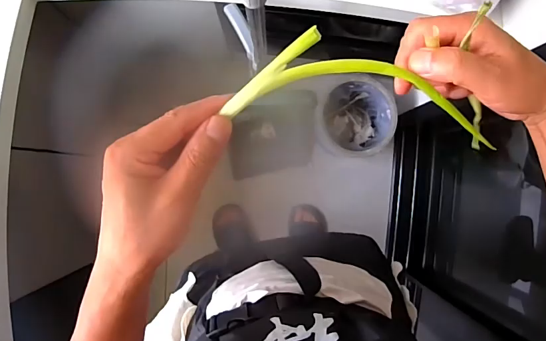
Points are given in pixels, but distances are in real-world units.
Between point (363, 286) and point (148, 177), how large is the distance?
0.337m

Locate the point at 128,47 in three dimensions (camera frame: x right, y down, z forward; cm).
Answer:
(-39.6, -32.7, 103.1)

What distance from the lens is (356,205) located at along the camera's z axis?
1.434m

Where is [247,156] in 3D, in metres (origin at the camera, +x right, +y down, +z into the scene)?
(-0.083, -0.047, 1.359)

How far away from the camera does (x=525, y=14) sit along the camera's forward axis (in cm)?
60.2

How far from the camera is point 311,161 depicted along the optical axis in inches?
53.03

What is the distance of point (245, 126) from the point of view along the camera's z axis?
4.480ft

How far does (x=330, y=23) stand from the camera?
1146 millimetres

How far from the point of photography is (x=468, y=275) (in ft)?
4.656

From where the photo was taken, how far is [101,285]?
25.8 cm

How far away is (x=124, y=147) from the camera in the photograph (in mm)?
242

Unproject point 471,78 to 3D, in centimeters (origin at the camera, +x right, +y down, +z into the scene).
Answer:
(12.4, -5.7, 23.1)

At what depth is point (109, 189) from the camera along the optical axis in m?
0.246
